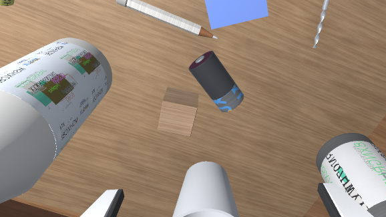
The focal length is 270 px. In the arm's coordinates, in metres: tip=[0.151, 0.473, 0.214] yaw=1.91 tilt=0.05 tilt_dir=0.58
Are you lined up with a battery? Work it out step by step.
Battery: at (216, 82)
Spot straight below the gripper: (214, 87)
Offset right in the picture ≈ 0.001 m
Offset up in the picture ≈ 0.004 m
Picture right, in the arm's axes = (cos(yaw), sin(yaw)) = (cos(1.91), sin(1.91)) = (-0.333, 0.943)
Picture up, in the arm's axes = (-sin(yaw), cos(yaw)) = (-0.943, -0.333)
Move = offset right · picture right + offset up · picture up = 0.001 · (-0.333, 0.943) + 0.004 · (-0.943, -0.333) = (-0.004, 0.000) m
Goal = tip + move = (0.151, 0.473) + (-0.004, 0.000) = (0.147, 0.473) m
Length of the move = √((-0.004)² + 0.000²) = 0.004 m
Lined up (within 0.02 m)? 0.004 < 0.02, so yes
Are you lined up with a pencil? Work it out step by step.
Pencil: at (162, 15)
Spot straight below the gripper: (214, 87)
Offset right in the picture ≈ -0.040 m
Offset up in the picture ≈ 0.055 m
Picture right, in the arm's axes = (cos(yaw), sin(yaw)) = (cos(1.91), sin(1.91)) = (-0.333, 0.943)
Picture up, in the arm's axes = (-sin(yaw), cos(yaw)) = (-0.943, -0.333)
Move = offset right · picture right + offset up · picture up = -0.040 · (-0.333, 0.943) + 0.055 · (-0.943, -0.333) = (-0.039, -0.056) m
Goal = tip + move = (0.151, 0.473) + (-0.039, -0.056) = (0.112, 0.417) m
Length of the move = √((-0.039)² + (-0.056)²) = 0.068 m
Lined up (within 0.02 m)? 0.068 ≥ 0.02, so no
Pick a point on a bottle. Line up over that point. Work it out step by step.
Bottle: at (46, 108)
Spot straight below the gripper: (214, 87)
Offset right in the picture ≈ -0.097 m
Offset up in the picture ≈ 0.023 m (measured in the arm's xy plane; from this camera angle, the point appears below the landing spot)
Picture right, in the arm's axes = (cos(yaw), sin(yaw)) = (cos(1.91), sin(1.91)) = (-0.333, 0.943)
Picture up, in the arm's axes = (-sin(yaw), cos(yaw)) = (-0.943, -0.333)
Move = offset right · picture right + offset up · picture up = -0.097 · (-0.333, 0.943) + 0.023 · (-0.943, -0.333) = (0.011, -0.099) m
Goal = tip + move = (0.151, 0.473) + (0.011, -0.099) = (0.162, 0.374) m
Length of the move = √(0.011² + (-0.099)²) = 0.100 m
Already lined up (within 0.02 m)? 0.100 ≥ 0.02, so no
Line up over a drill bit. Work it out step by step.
Drill bit: at (324, 7)
Spot straight below the gripper: (214, 87)
Offset right in the picture ≈ 0.091 m
Offset up in the picture ≈ 0.057 m
Picture right, in the arm's axes = (cos(yaw), sin(yaw)) = (cos(1.91), sin(1.91)) = (-0.333, 0.943)
Picture up, in the arm's axes = (-sin(yaw), cos(yaw)) = (-0.943, -0.333)
Move = offset right · picture right + offset up · picture up = 0.091 · (-0.333, 0.943) + 0.057 · (-0.943, -0.333) = (-0.084, 0.067) m
Goal = tip + move = (0.151, 0.473) + (-0.084, 0.067) = (0.067, 0.540) m
Length of the move = √((-0.084)² + 0.067²) = 0.107 m
Already lined up (within 0.02 m)? 0.107 ≥ 0.02, so no
